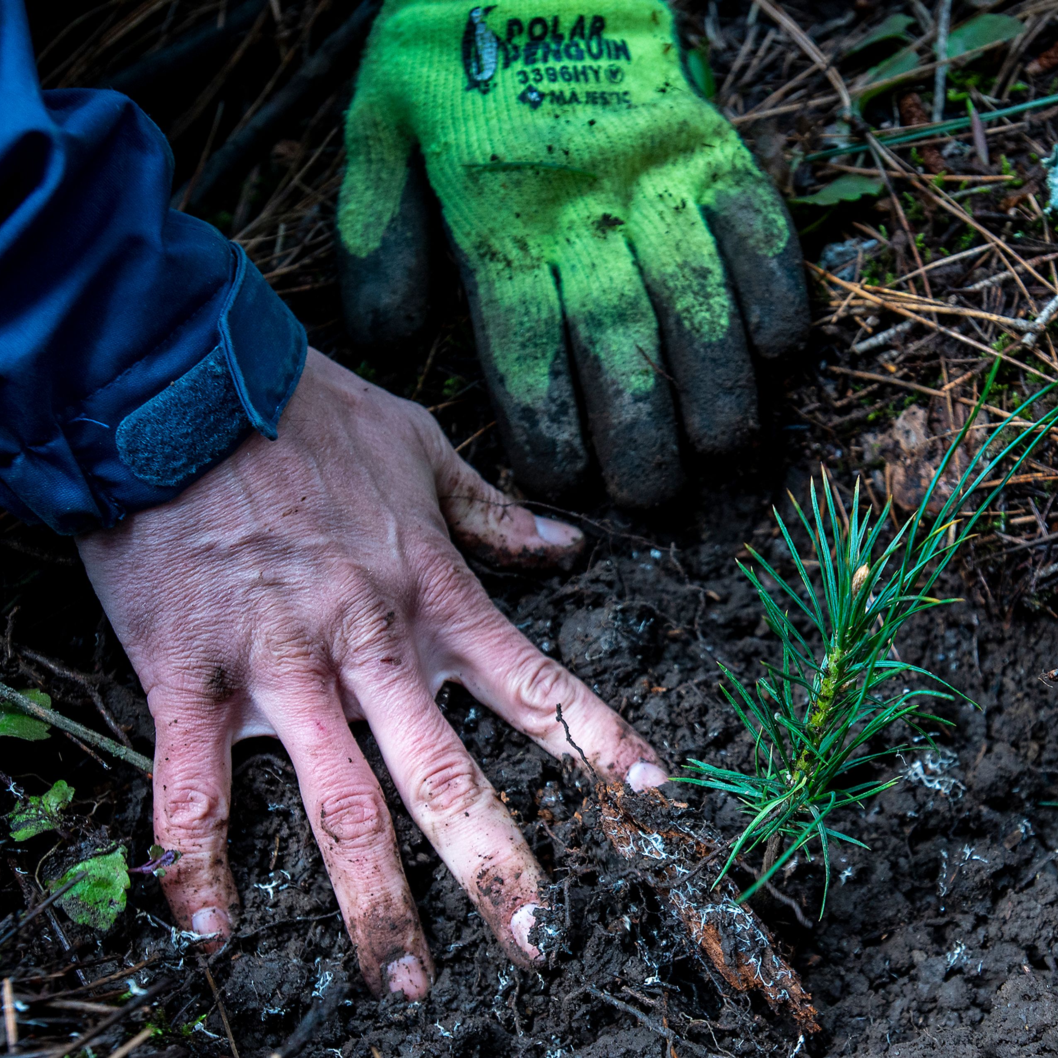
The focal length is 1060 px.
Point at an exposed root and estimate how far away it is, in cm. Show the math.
Location: (696, 898)
Opposite edges: (607, 783), (814, 1031)
Apparent size = sqrt((814 - 607)**2 + (1031 - 783)**2) = 323 px
Actual size ~ 9.3 cm
Depth = focal length * actual size / apparent size = 1060 * 9.3 / 323 = 30.5 cm
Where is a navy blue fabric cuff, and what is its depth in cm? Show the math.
Location: (164, 417)
Opposite edges: (21, 515), (297, 321)
Apparent size = sqrt((297 - 21)**2 + (515 - 321)**2) = 337 px
Actual size ~ 10.9 cm
Depth = focal length * actual size / apparent size = 1060 * 10.9 / 337 = 34.3 cm
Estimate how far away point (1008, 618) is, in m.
0.382
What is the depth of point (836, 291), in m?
0.438
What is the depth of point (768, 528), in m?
0.434
